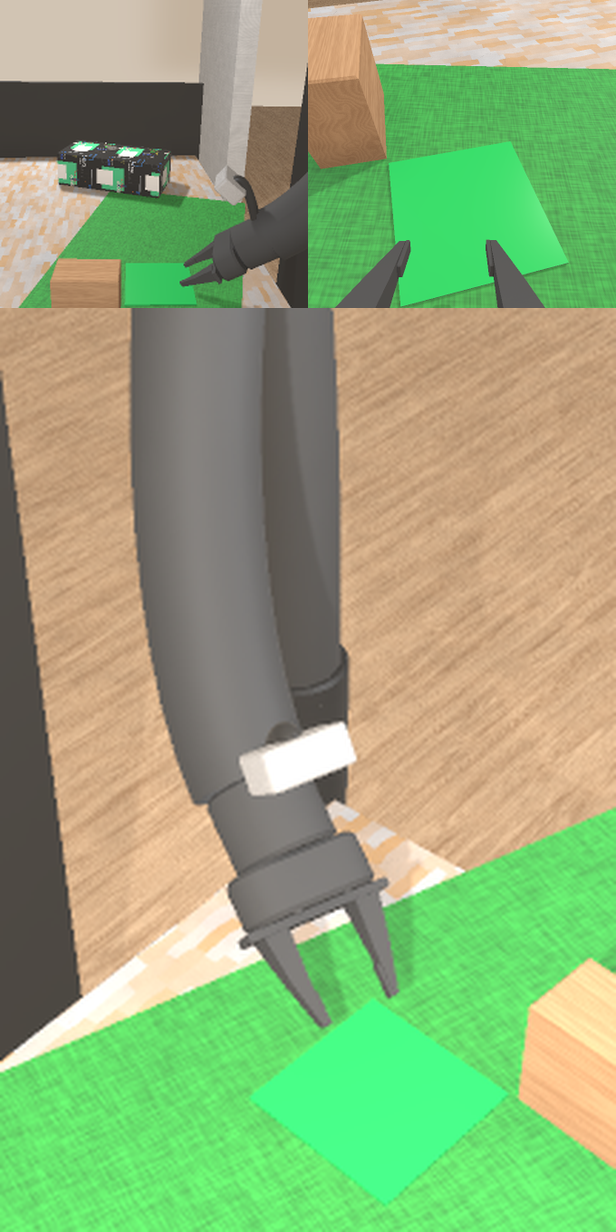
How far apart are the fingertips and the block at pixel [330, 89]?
approx. 11.5 centimetres
